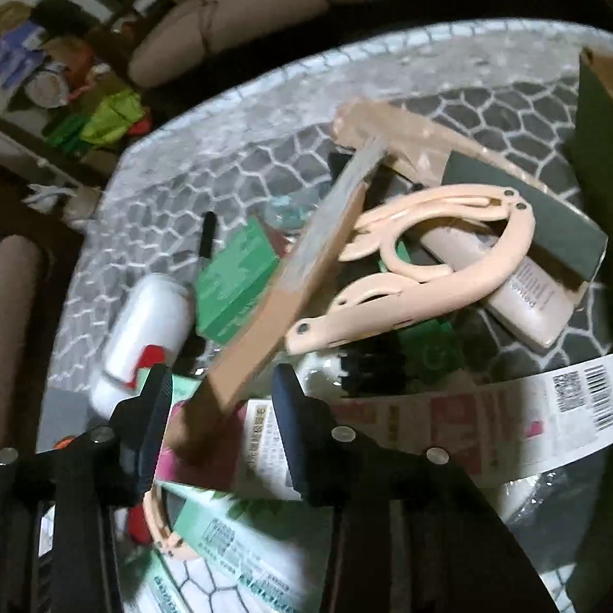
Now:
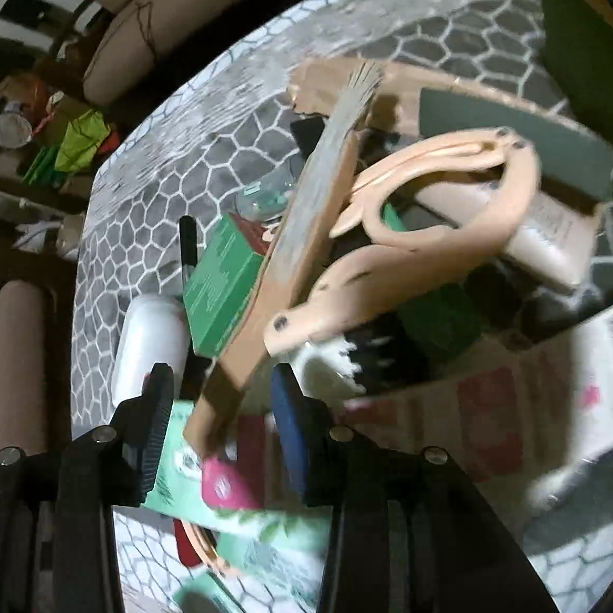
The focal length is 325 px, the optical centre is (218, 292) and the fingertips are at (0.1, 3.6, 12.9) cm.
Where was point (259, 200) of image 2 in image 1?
[283, 213]
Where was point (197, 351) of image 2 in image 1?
[199, 335]
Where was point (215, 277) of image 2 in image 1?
[233, 272]
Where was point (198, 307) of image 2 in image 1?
[210, 296]
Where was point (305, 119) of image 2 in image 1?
[341, 152]
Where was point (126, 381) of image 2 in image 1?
[119, 354]
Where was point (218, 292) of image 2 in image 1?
[234, 285]
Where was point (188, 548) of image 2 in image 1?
[141, 524]
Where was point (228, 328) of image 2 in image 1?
[233, 319]
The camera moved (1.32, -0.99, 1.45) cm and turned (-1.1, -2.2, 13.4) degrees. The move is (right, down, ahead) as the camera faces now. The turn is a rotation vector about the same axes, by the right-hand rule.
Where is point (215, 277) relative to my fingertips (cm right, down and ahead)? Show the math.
In image 1: (233, 272)
Lens distortion: small
With the camera's turn undone = (233, 272) rotated by (1.1, 2.2, -13.4) degrees = (240, 261)
Parallax in x = 240 - 215 = 25 px
Pixels from centre = 240 - 218 = 22 px
Depth = (focal length * move right - pixels from centre * move ahead) / parallax = (325 * 1.32 - 22 * 1.45) / 25 = (429 - 31.9) / 25 = 397.1 / 25 = 15.9 cm
Right of the camera = (x - centre x) * depth / focal length = (215 - 218) * 15.9 / 325 = -0.1 cm
Down from the camera = (y - centre y) * depth / focal length = (277 - 292) * 15.9 / 325 = -0.7 cm
From the fingertips = (right, down, depth) - fingertips = (-0.1, -0.7, 15.9) - (0.1, 3.6, 12.9) = (-0.2, -4.3, 3.0) cm
Between the fingers? no
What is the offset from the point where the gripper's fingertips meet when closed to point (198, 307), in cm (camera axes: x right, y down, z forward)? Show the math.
In image 1: (210, 296)
Lens distortion: small
With the camera's turn undone = (210, 296) rotated by (1.1, 2.2, -13.4) degrees = (223, 290)
Parallax in x = 223 - 198 = 25 px
Pixels from centre = 223 - 218 = 5 px
Depth = (focal length * move right - pixels from centre * move ahead) / parallax = (325 * 1.32 - 5 * 1.45) / 25 = (429 - 7.25) / 25 = 421.75 / 25 = 16.9 cm
Right of the camera = (x - centre x) * depth / focal length = (198 - 218) * 16.9 / 325 = -1.0 cm
Down from the camera = (y - centre y) * depth / focal length = (307 - 292) * 16.9 / 325 = 0.8 cm
From the fingertips = (right, down, depth) - fingertips = (-1.0, 0.8, 16.9) - (0.1, 3.6, 12.9) = (-1.1, -2.8, 4.0) cm
Between the fingers? no
